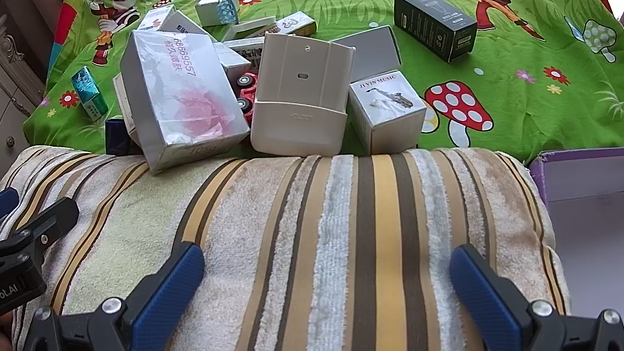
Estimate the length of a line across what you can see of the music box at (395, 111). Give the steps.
True size ≈ 4.9 cm
Endpoints: (353, 124), (423, 103)
Apparent size = sqrt((423 - 353)^2 + (124 - 103)^2) = 73 px
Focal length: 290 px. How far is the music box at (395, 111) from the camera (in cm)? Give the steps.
Depth = focal length * true size / apparent size = 290 * 4.9 / 73 = 19.5 cm
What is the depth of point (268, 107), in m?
0.184
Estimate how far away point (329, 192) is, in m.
0.123
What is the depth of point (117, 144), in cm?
19.8
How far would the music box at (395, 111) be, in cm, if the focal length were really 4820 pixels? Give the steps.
Depth = focal length * true size / apparent size = 4820 * 4.9 / 73 = 323.5 cm
